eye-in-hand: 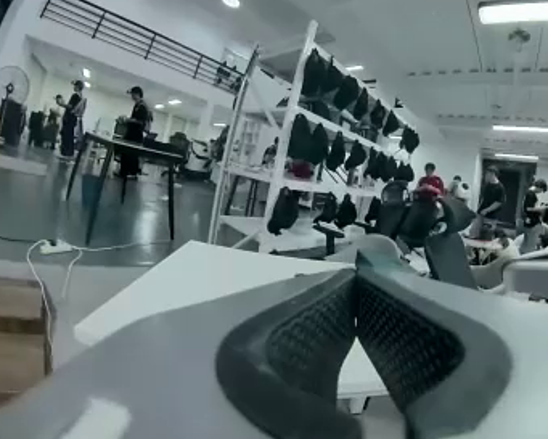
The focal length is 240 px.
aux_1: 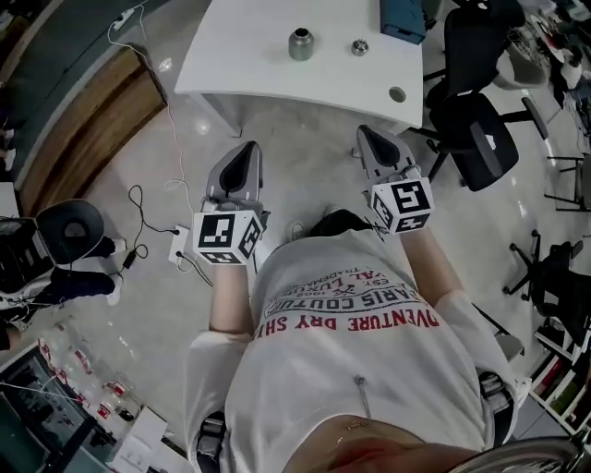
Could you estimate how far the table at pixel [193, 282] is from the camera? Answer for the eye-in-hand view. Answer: ~0.69 m
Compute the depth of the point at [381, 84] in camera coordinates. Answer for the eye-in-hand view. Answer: ~2.81 m
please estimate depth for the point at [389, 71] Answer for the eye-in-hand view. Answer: ~2.75 m
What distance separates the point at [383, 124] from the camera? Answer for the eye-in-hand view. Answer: ~1.83 m
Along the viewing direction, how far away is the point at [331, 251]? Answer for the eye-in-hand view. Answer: ~1.63 m
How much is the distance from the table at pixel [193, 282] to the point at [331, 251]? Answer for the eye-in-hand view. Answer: ~1.11 m
